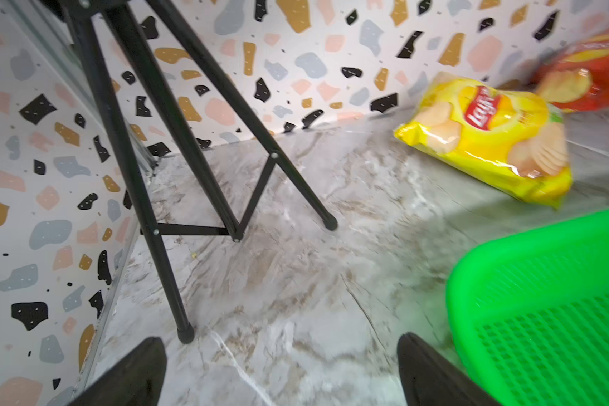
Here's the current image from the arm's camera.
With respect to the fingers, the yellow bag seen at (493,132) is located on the right.
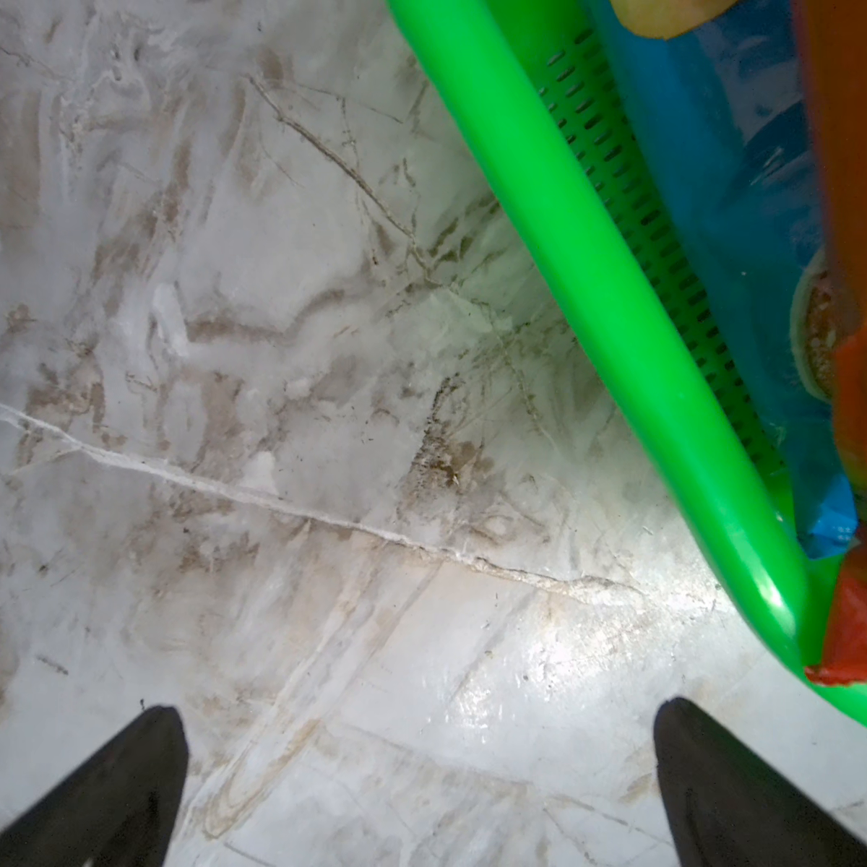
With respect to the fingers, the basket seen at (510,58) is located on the right.
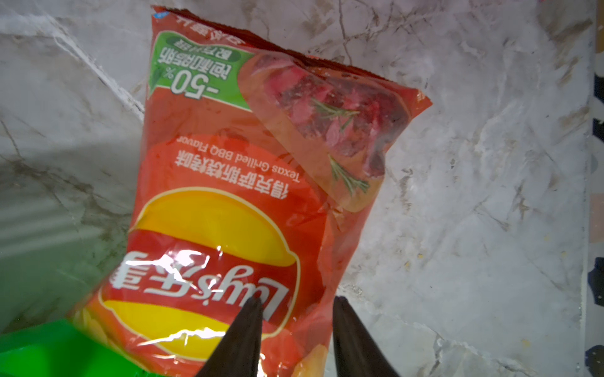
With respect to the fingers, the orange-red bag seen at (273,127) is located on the left.
